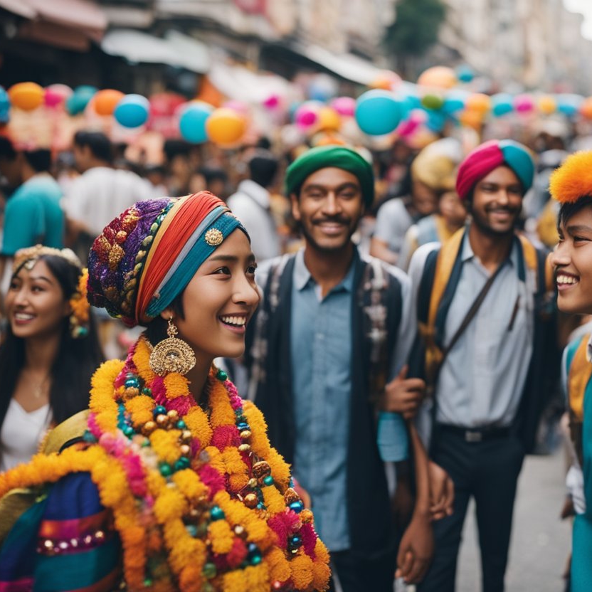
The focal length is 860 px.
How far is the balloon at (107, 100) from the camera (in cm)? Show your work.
Edges: (114, 89), (98, 114)
Actual span: about 30.7 cm
Apparent span = sqrt((114 - 98)^2 + (114 - 89)^2) = 30 px
Distance = focal length * actual span / apparent span = 860 * 30.7 / 30 = 880.1 cm
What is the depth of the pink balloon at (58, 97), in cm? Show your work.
Edges: (44, 93), (72, 93)
Actual span: about 29.6 cm
Apparent span = 72 - 44 = 28 px
Distance = focal length * actual span / apparent span = 860 * 29.6 / 28 = 909.1 cm
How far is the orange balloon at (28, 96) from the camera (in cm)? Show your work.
Edges: (8, 94), (44, 94)
Actual span: about 34.7 cm
Apparent span = 44 - 8 = 36 px
Distance = focal length * actual span / apparent span = 860 * 34.7 / 36 = 828.9 cm
